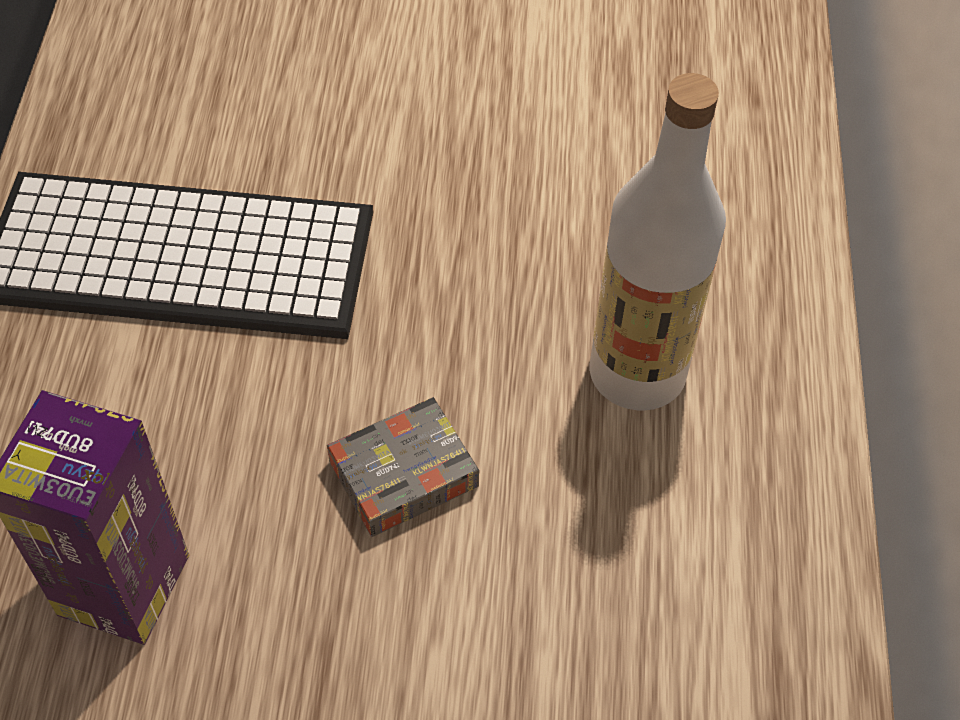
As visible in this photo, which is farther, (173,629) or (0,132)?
(0,132)

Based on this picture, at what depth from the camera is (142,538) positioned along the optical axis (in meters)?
0.89

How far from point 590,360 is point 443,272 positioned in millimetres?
147

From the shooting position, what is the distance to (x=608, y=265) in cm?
95.8

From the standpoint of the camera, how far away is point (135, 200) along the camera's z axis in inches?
45.17

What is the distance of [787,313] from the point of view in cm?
111.5

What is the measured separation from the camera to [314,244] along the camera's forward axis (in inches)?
44.28

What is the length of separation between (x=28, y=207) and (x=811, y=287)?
2.110 ft

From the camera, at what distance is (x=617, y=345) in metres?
1.00

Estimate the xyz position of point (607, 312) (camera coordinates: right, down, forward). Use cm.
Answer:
(9.1, -3.4, 99.1)

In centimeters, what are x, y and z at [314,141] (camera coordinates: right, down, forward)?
(-14.4, -19.0, 121.0)

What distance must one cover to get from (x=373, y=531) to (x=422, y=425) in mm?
87

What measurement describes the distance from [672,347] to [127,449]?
391 millimetres

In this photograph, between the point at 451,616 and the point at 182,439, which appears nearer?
the point at 451,616

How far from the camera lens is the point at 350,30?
128.8 cm

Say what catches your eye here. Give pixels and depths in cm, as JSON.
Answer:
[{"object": "keyboard", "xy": [182, 254], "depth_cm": 111.7}]

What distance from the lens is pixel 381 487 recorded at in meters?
0.99

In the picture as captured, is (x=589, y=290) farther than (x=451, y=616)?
Yes
